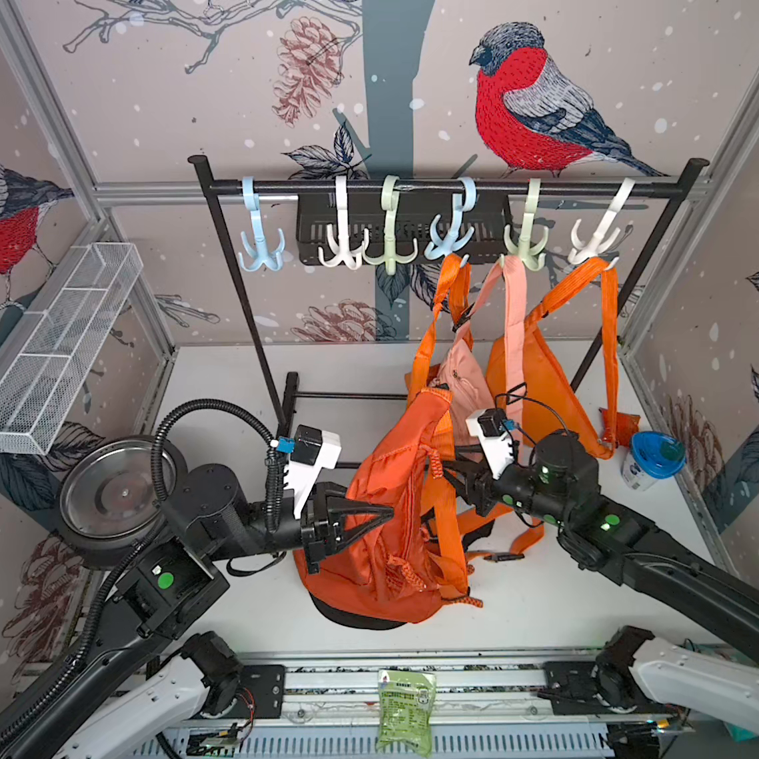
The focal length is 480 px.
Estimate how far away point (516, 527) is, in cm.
91.3
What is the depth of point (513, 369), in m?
0.771
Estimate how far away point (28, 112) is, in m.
0.806
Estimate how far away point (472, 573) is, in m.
0.862
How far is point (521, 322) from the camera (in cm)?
74.5
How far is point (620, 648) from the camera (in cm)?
66.5
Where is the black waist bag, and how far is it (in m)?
(353, 619), 0.799 m
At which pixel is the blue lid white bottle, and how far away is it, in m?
(654, 455), 0.912 m
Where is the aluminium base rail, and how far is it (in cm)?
(467, 712), 73.2 cm
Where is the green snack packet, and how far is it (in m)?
(407, 701), 0.726 m
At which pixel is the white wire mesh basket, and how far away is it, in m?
(52, 342), 0.798 m
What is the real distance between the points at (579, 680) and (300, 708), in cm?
43.0
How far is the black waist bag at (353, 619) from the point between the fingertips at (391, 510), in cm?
35.1
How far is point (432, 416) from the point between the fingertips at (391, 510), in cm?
11.7
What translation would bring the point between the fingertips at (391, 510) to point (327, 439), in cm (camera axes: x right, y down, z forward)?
-6.8, -8.7, -5.0
